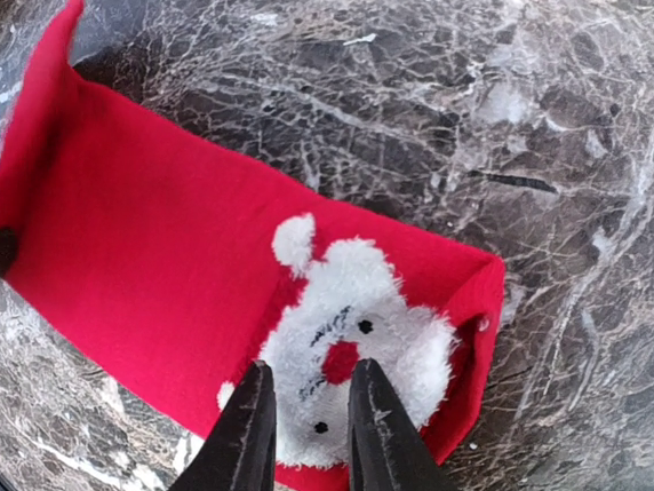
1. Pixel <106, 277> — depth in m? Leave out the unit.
0.104
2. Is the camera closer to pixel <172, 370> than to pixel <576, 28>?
Nope.
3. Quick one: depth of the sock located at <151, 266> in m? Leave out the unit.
0.100
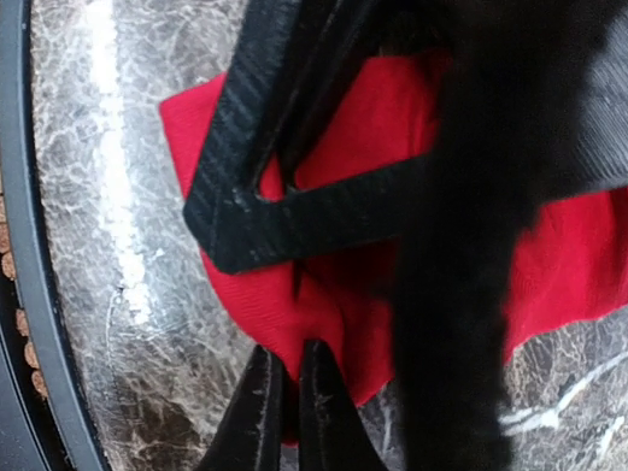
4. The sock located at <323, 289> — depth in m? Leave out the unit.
0.087
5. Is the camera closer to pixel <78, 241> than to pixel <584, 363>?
Yep.
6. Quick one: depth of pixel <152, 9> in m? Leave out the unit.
0.084
